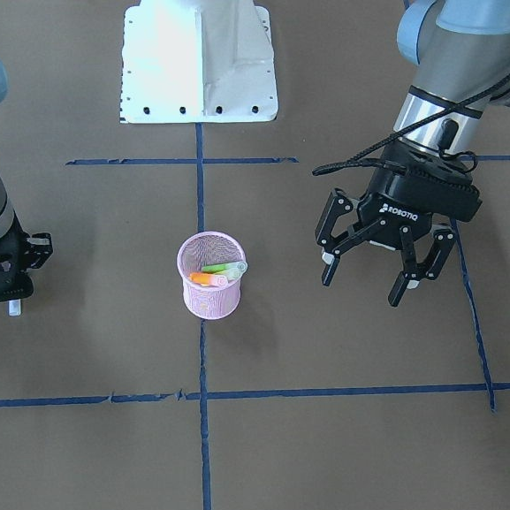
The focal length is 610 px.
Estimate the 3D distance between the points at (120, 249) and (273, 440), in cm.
36.5
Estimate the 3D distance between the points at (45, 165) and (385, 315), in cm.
58.5
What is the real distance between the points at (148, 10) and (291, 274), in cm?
48.5
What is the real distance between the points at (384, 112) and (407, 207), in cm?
51.6
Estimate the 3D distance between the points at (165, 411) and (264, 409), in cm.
13.4
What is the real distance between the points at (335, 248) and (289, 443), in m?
0.286
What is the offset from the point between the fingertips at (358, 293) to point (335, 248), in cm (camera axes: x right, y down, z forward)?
-3.2, -4.6, -3.7
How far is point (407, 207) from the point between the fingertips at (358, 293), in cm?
12.2
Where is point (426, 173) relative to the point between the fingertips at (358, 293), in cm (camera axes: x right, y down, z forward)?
3.1, -9.8, -15.7
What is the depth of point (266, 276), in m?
0.915
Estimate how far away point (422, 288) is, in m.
0.918
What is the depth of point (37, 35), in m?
1.088
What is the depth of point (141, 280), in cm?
90.5
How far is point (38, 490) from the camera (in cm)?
77.6
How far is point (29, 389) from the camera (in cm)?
82.4
